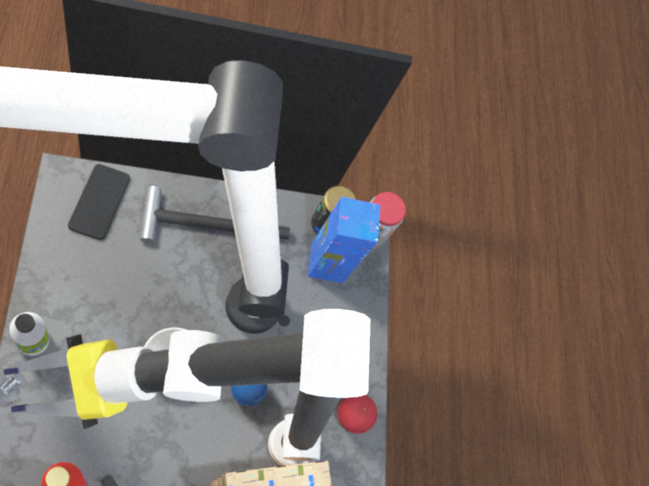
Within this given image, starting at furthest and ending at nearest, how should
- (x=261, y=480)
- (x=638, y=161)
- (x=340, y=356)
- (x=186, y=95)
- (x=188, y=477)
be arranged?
(x=638, y=161)
(x=188, y=477)
(x=261, y=480)
(x=186, y=95)
(x=340, y=356)

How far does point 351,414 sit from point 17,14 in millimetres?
1689

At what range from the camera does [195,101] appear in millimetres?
776

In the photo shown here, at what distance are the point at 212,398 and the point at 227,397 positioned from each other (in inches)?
20.07

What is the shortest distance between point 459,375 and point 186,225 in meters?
1.086

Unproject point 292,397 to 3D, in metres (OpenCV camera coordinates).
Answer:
(-0.060, 0.291, 1.394)

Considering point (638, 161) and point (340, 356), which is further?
point (638, 161)

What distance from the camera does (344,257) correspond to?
1.375 metres

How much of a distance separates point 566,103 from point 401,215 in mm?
1511

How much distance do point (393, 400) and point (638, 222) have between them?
1.126m

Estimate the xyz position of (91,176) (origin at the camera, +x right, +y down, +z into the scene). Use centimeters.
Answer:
(-45.5, -12.9, 144.6)

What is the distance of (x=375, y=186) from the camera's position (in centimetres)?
235.8

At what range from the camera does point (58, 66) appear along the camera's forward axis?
2.238 m

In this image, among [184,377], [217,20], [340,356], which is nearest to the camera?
[340,356]

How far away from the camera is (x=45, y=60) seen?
2236mm

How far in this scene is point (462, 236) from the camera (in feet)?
7.773

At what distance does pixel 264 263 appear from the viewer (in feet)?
3.720

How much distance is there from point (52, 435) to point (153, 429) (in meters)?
0.169

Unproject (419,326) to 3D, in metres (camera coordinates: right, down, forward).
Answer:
(0.283, 0.252, 2.219)

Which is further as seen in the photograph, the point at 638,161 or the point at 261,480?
the point at 638,161

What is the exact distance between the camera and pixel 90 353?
906 mm

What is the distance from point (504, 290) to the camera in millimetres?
2336

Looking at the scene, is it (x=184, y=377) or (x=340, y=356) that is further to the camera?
(x=184, y=377)
